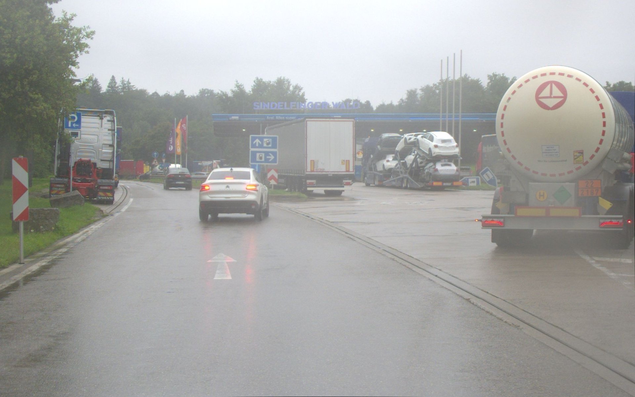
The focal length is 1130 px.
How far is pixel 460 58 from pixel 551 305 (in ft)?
27.0

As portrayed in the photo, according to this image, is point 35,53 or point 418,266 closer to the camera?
point 418,266

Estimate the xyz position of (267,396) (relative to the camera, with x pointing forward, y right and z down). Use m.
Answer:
(7.41, -0.31, 1.31)

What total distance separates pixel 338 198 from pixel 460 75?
1474 inches

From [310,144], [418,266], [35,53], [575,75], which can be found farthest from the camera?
[310,144]

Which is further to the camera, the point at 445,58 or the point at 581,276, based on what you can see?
the point at 445,58

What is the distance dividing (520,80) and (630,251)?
3518 mm

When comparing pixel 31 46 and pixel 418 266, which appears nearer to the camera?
pixel 418 266

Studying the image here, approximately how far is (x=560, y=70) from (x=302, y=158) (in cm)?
3783

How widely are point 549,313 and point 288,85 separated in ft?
159

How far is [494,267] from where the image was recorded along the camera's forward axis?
17.2m

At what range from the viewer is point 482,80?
19983 millimetres

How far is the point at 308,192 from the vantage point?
54.2 meters

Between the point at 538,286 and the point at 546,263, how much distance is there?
3455 mm

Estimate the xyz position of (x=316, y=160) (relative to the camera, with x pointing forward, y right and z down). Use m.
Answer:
(56.98, 0.04, -1.69)

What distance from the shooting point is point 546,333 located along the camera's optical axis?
10.5m

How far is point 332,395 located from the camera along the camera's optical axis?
7542 millimetres

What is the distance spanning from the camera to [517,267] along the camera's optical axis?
56.5ft

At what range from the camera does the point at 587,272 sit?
16252mm

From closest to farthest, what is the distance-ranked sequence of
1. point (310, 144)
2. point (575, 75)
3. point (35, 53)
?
point (575, 75), point (35, 53), point (310, 144)

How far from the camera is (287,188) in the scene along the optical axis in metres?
56.4

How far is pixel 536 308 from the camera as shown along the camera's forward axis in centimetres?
1243

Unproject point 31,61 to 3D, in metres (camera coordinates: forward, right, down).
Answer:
(31.92, -8.00, -3.71)
